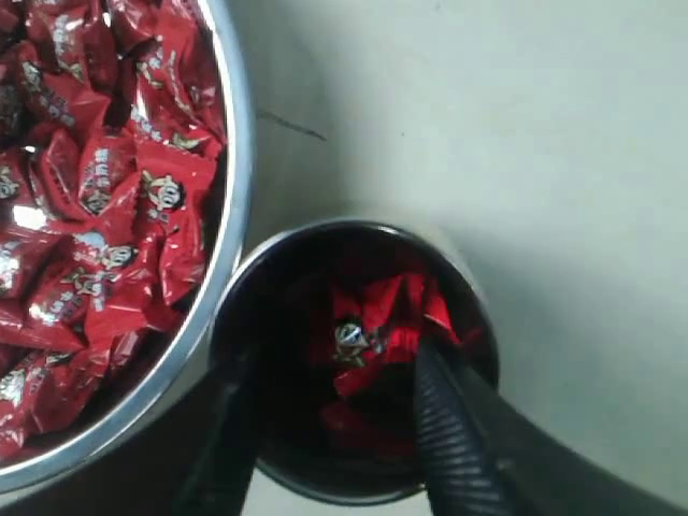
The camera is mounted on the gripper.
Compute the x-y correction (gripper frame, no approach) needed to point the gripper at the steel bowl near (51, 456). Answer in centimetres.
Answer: left: 9.2 centimetres; down: 5.4 centimetres
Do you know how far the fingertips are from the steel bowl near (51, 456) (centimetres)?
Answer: 11.3 centimetres
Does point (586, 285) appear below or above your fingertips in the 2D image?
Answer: above
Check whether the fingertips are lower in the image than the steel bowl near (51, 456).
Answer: no
